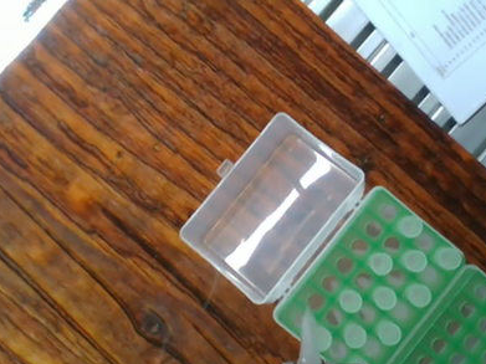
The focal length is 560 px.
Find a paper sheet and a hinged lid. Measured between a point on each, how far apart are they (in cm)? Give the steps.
Paper sheet: at (466, 42), depth ≈ 54.2 cm
Hinged lid: at (279, 204), depth ≈ 49.5 cm
Offset in the image plane ≈ 23.7 cm
Depth offset = 54.2 − 49.5 = 4.7 cm
Distance = √(offset in the image plane² + depth offset²) = √(23.7² + 4.7²) = 24.2 cm
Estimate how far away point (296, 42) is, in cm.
52.6
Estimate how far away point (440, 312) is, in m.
0.40
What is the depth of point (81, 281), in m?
0.51
